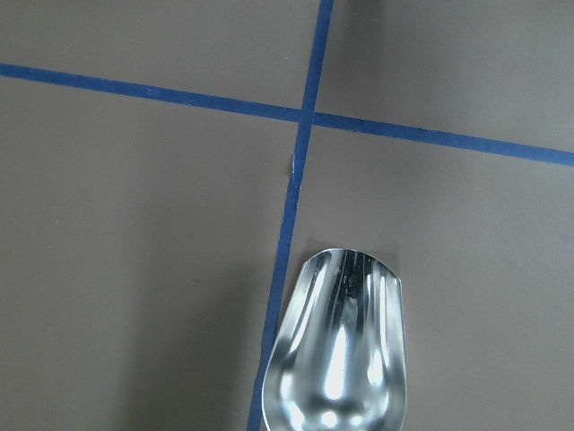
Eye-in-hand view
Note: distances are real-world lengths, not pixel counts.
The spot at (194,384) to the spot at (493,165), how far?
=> Roughly 28.4 cm in a straight line.
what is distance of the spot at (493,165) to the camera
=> Roughly 31.1 cm.
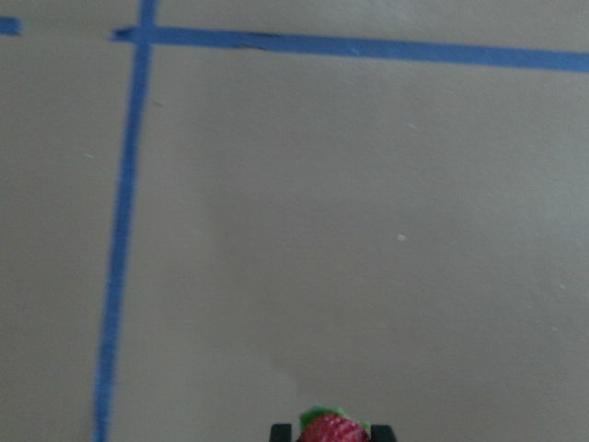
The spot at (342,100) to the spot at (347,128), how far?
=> Roughly 1.6 cm in a straight line.
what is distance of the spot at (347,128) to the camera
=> Roughly 24.1 cm.
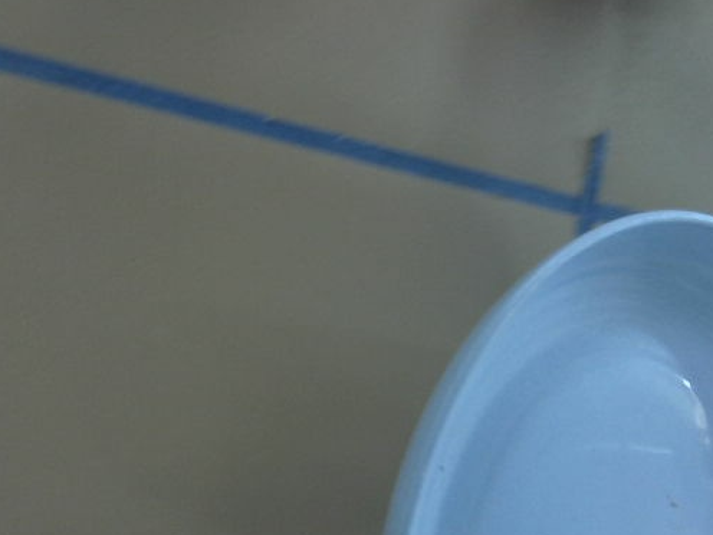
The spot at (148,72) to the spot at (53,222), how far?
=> Roughly 7.4 cm in a straight line.
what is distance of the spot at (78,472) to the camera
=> Roughly 26.3 cm.
